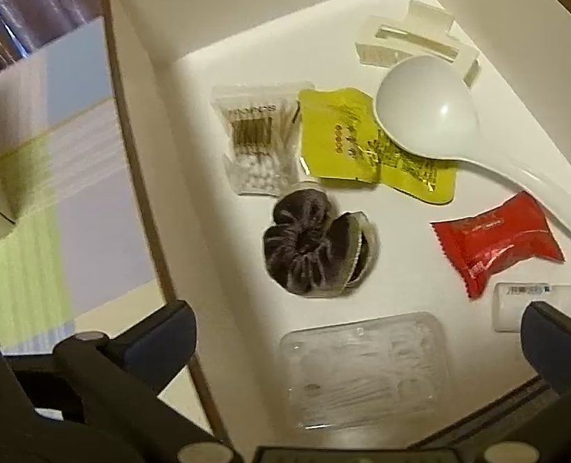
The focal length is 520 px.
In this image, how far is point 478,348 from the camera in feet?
0.89

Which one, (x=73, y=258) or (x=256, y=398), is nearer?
(x=256, y=398)

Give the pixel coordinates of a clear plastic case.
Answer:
(365, 368)

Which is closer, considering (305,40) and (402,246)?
(402,246)

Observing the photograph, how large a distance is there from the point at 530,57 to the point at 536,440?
11.53 inches

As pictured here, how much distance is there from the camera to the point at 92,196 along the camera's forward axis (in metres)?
0.36

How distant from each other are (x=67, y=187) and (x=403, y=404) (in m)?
0.28

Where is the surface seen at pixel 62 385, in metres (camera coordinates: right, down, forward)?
(-0.043, 0.030, 0.090)

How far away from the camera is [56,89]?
420 millimetres

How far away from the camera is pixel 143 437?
6.8cm

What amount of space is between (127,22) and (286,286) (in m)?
0.21

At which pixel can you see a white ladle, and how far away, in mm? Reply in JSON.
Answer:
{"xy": [431, 117], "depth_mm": 312}

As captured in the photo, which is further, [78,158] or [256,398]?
[78,158]

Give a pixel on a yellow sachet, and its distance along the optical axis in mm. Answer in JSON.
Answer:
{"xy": [347, 145], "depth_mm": 310}

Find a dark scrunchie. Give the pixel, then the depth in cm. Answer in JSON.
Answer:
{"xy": [316, 250], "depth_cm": 28.2}

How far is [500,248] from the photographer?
0.27 meters

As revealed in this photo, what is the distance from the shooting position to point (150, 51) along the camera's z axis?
0.38 m

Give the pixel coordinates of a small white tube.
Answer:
[532, 293]

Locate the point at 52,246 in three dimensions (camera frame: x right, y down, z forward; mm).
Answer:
(-171, 14, 354)

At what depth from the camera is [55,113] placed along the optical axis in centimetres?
40.8

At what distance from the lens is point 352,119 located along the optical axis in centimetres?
32.1

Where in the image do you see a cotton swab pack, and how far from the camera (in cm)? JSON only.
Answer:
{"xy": [260, 141], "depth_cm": 32.0}
